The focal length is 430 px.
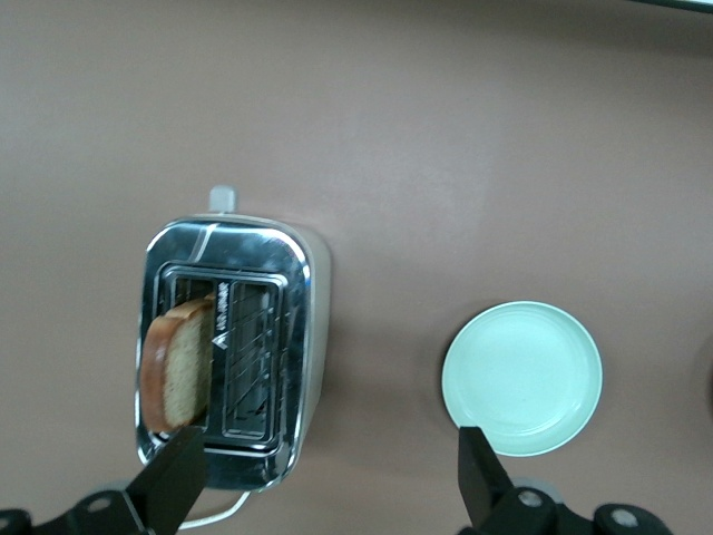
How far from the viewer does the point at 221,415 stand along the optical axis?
0.38 meters

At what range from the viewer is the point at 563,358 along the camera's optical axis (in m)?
0.55

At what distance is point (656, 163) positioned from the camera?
1.745 feet

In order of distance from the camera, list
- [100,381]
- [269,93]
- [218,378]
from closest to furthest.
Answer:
[218,378]
[269,93]
[100,381]

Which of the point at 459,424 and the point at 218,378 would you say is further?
the point at 459,424

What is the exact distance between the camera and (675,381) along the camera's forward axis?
1.810 ft

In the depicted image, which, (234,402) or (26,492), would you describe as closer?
(234,402)

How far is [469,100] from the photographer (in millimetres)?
533

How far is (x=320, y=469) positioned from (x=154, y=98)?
20.77 inches

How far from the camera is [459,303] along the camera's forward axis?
1.812 ft

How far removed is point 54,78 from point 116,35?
9.8cm

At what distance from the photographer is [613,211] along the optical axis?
53.8 centimetres

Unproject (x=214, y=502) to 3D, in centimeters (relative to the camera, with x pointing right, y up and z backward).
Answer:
(-19.8, -31.2, -58.2)

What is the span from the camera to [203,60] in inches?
21.18

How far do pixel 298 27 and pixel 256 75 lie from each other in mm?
78

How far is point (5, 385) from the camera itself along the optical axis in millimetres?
577

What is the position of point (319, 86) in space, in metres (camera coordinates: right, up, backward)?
(-0.051, 0.232, -0.536)

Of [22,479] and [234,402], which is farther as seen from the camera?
[22,479]

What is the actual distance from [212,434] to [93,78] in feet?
1.54

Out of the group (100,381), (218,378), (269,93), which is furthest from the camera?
(100,381)

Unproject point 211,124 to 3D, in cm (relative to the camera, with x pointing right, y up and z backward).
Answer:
(-18.8, 18.7, -54.4)

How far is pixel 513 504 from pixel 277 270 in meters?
0.29

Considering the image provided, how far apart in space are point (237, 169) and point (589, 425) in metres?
0.56
